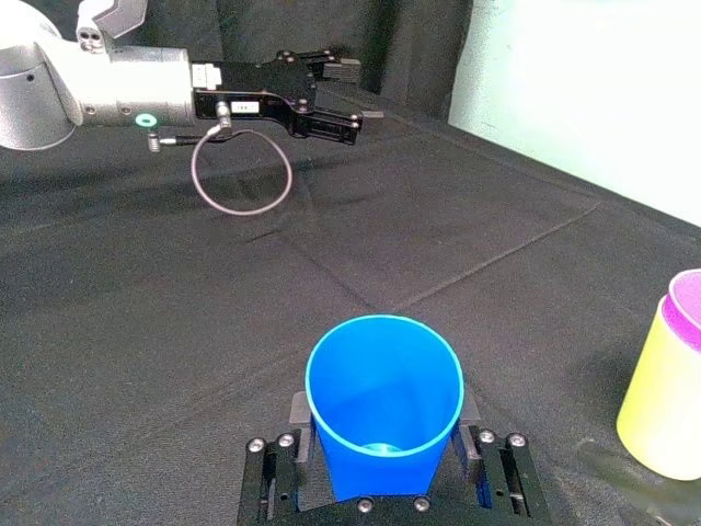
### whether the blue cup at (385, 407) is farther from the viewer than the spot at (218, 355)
no

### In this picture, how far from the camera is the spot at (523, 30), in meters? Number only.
0.79

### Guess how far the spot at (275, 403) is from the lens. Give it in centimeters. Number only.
25

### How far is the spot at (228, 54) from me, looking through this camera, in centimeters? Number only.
76

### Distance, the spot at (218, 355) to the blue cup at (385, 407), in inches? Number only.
5

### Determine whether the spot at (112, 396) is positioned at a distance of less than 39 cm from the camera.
yes

